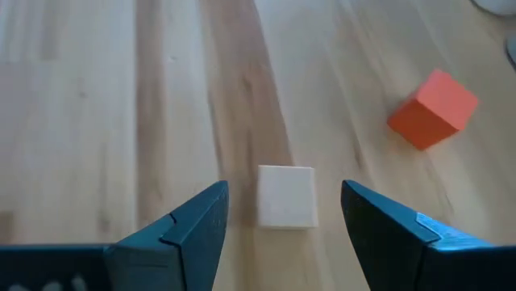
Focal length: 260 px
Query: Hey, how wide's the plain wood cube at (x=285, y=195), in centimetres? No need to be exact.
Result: 3
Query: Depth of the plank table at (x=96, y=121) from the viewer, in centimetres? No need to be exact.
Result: 15
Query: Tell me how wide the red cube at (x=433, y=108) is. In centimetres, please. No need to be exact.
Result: 3
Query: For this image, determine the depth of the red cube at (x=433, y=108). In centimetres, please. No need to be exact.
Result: 14
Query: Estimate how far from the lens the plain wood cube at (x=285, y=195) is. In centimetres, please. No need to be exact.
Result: 13
